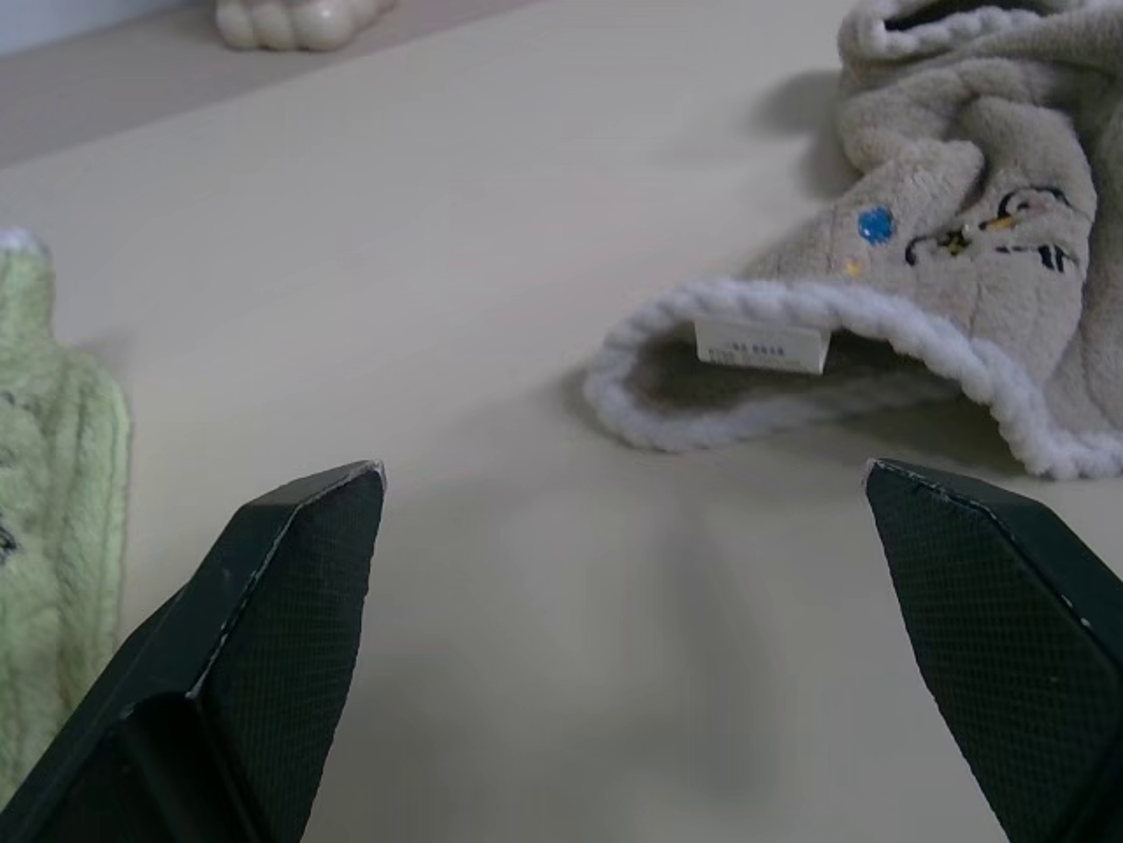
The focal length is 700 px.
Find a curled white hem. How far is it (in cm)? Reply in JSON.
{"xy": [895, 318], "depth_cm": 13.3}
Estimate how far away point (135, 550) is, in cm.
17.1
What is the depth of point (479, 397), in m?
0.183
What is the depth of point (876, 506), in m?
0.099
